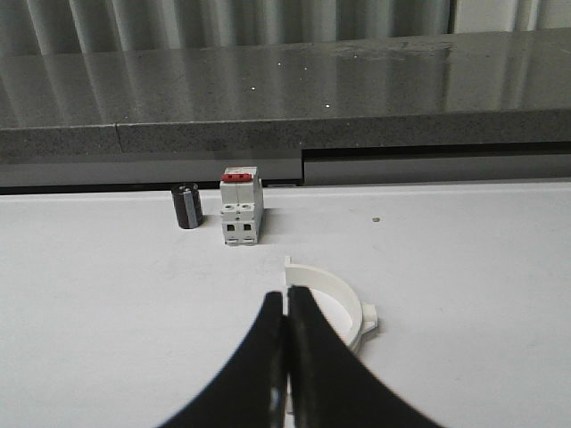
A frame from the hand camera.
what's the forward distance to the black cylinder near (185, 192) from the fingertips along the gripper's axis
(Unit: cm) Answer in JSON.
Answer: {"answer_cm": 36}
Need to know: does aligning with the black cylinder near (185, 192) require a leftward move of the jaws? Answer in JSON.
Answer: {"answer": true}
